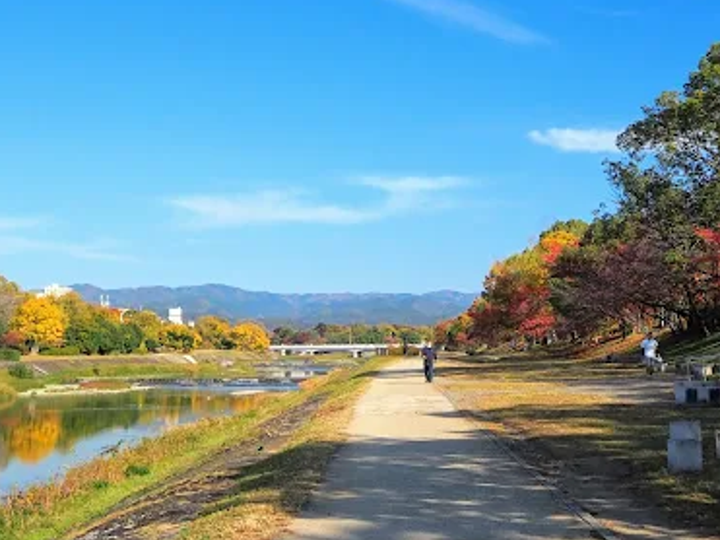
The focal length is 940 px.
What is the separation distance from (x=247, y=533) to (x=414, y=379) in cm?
2872

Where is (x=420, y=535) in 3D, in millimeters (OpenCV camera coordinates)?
(513, 2268, 7979)

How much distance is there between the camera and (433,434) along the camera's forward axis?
1613 centimetres

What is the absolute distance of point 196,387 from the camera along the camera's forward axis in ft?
244

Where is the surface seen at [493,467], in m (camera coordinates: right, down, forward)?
(1.71, 2.52, 11.97)

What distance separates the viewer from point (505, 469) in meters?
11.8

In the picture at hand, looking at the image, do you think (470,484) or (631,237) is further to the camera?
(631,237)

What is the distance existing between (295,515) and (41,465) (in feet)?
73.2

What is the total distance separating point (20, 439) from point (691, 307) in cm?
3036

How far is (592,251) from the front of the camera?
47.4m

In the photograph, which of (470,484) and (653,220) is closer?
(470,484)

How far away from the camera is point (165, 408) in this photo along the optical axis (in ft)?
168

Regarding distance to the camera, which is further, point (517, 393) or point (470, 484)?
point (517, 393)

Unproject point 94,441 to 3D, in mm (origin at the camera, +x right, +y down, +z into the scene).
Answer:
(-9934, 6418, 34584)

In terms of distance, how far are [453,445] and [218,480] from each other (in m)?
3.59

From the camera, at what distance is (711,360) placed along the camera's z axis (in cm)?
2893

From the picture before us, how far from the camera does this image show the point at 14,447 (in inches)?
1329

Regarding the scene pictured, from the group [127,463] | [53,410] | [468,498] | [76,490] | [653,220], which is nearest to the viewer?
[468,498]

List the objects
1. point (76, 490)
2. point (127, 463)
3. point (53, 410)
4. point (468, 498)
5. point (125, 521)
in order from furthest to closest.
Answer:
point (53, 410), point (127, 463), point (76, 490), point (125, 521), point (468, 498)

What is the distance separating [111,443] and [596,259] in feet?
83.9

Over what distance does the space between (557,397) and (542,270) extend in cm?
3909

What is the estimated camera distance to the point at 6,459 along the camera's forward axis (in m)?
30.6

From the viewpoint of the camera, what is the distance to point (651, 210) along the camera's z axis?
4054 centimetres
